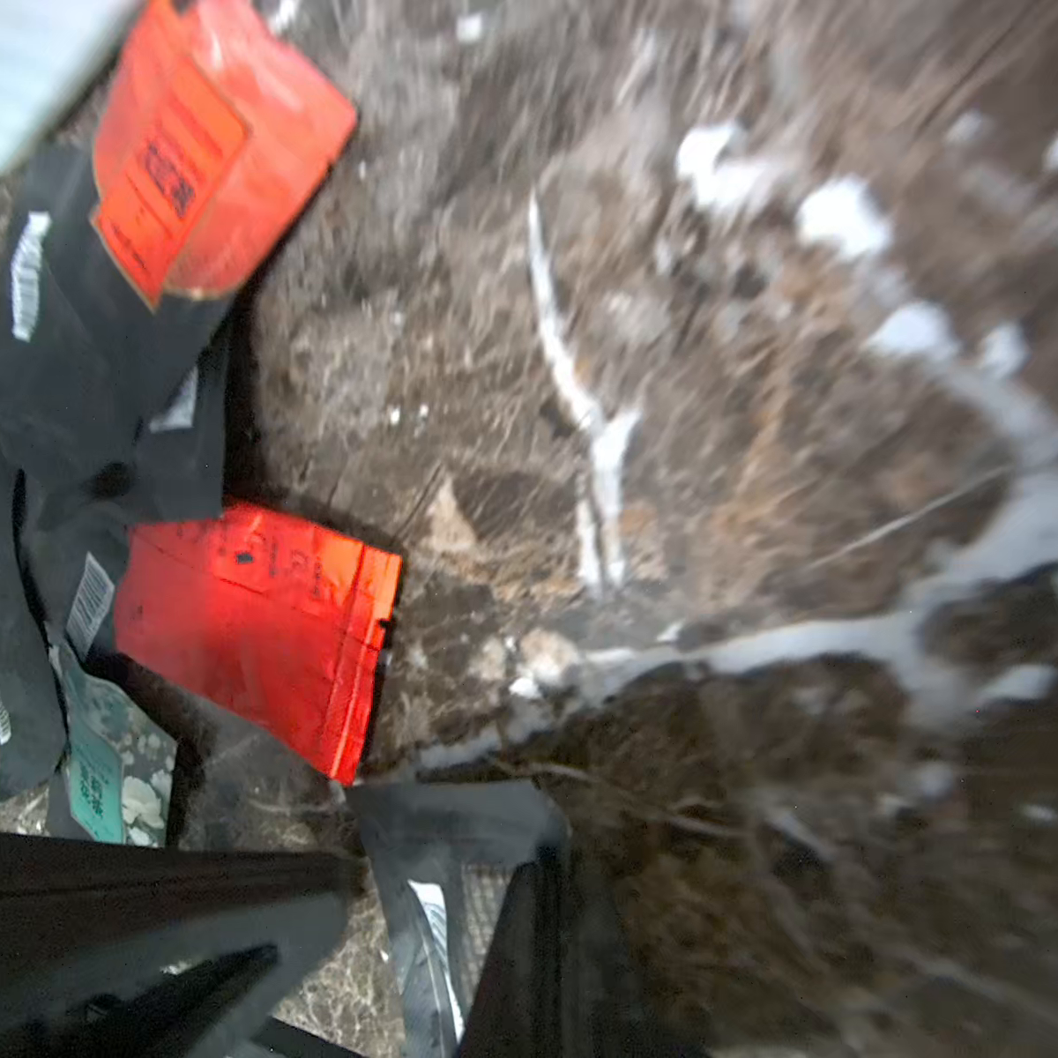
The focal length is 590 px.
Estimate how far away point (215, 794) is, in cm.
17.9
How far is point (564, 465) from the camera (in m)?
0.115
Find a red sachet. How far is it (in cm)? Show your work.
Location: (255, 600)
Opposite edges: (227, 708), (285, 515)
Apparent size = √((285 - 227)² + (708 - 515)²) = 202 px
True size ≈ 5.0 cm
Distance = focal length × true size / apparent size = 590 × 5.0 / 202 = 14.6 cm
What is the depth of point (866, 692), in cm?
9.3
